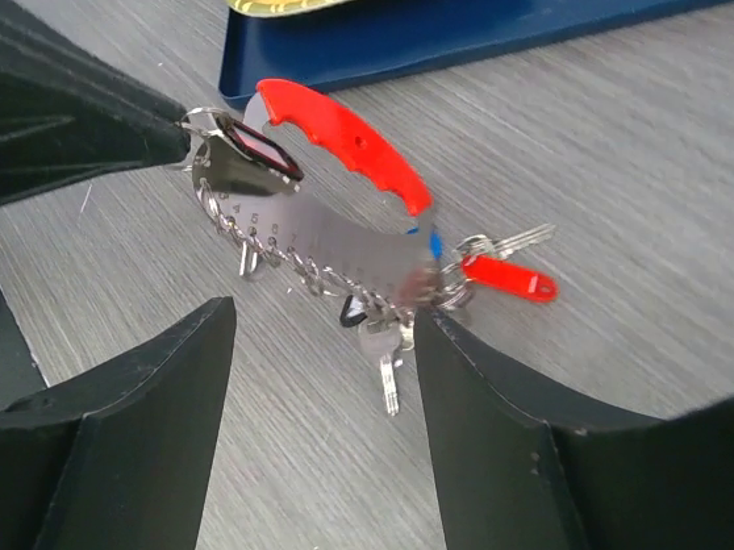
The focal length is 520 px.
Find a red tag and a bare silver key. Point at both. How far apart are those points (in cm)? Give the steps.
Red tag: at (507, 278), depth ~ 25.9 cm
Bare silver key: at (386, 361), depth ~ 27.6 cm
Difference across the image ~ 7.4 cm
Depth difference = 27.6 - 25.9 = 1.7 cm
Total distance = sqrt(difference across the image**2 + depth difference**2) = sqrt(7.4**2 + 1.7**2) = 7.6 cm
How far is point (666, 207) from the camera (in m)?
0.252
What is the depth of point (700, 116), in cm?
26.0
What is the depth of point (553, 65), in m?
0.298
